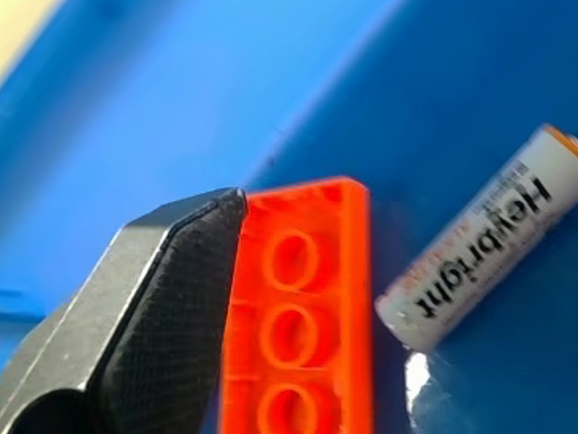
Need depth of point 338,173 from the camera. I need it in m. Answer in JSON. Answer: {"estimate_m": 0.14}
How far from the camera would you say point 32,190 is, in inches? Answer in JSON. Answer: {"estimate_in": 5}
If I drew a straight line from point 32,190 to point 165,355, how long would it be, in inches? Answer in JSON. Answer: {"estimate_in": 3}
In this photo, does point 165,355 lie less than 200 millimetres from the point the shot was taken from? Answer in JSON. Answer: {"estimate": true}
